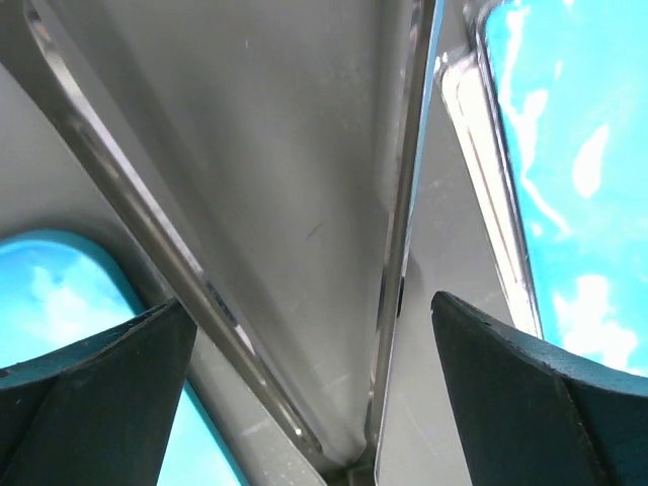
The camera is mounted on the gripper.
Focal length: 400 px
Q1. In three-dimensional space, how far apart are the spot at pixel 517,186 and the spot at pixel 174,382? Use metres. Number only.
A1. 0.137

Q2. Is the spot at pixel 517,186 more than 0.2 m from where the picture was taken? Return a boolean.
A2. False

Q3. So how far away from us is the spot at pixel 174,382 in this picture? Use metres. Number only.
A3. 0.125

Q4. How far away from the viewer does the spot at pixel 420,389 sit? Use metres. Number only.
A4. 0.182

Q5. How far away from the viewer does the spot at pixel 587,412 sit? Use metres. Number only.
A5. 0.064

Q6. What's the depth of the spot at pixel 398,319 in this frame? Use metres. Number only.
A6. 0.166

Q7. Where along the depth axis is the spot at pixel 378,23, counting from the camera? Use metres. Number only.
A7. 0.124

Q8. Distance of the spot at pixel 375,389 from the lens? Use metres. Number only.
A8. 0.179

